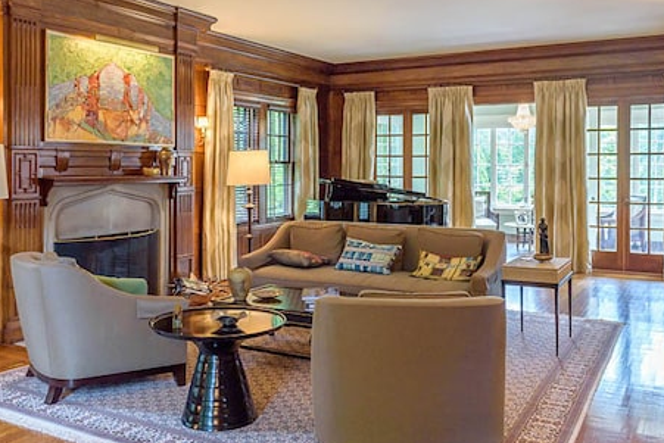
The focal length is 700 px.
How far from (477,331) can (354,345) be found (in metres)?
0.49

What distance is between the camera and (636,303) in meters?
7.19

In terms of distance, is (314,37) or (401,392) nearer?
(401,392)

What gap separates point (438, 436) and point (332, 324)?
24.7 inches

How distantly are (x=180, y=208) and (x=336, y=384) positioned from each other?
185 inches

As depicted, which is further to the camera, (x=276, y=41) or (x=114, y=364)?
(x=276, y=41)

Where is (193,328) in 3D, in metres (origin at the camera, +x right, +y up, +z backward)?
(-0.73, -0.57, -3.67)

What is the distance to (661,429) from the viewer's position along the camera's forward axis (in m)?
3.74

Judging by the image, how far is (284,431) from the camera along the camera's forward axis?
3.56m

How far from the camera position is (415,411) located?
282 cm

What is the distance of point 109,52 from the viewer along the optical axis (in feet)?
20.1

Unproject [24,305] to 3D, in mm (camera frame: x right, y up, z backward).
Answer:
(-1787, -487, -3988)

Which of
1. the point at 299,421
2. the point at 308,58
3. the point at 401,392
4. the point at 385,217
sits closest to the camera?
the point at 401,392

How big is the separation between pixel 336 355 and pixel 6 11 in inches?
160

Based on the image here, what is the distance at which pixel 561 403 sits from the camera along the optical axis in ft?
13.4

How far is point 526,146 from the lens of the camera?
12.2 metres

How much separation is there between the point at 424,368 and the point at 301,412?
129 cm

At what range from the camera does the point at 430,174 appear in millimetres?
10075

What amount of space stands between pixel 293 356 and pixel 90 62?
3170 mm

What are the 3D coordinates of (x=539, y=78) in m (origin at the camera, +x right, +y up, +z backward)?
(2.70, 1.86, -9.31)

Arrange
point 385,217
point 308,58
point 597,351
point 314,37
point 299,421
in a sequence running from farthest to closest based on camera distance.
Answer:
1. point 308,58
2. point 314,37
3. point 385,217
4. point 597,351
5. point 299,421

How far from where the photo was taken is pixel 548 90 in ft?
30.2

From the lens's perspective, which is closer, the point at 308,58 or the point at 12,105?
the point at 12,105
